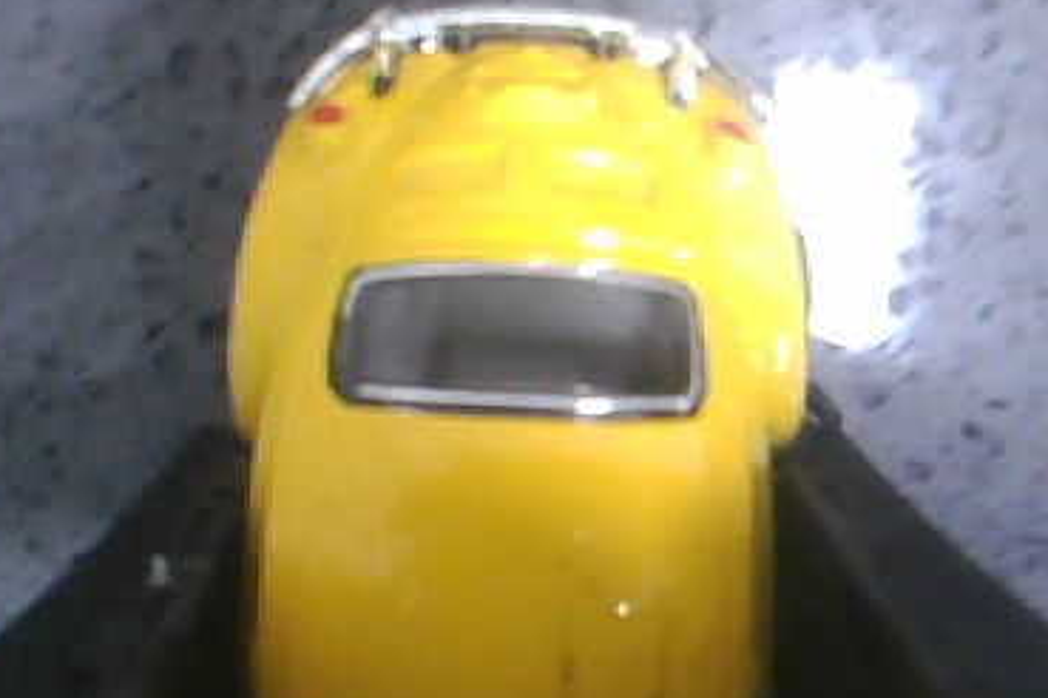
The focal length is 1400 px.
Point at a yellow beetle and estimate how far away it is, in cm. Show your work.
Position in the image: (521, 344)
Endpoints: (254, 473), (768, 473)
Span in the image = 768 - 254 = 514 px
Actual span ≈ 3.5 cm
Distance from the camera = focal length · actual span / span in the image = 1400 · 3.5 / 514 = 9.5 cm
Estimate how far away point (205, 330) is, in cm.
12.7
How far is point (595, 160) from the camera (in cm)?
10.0
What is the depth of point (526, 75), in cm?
10.4
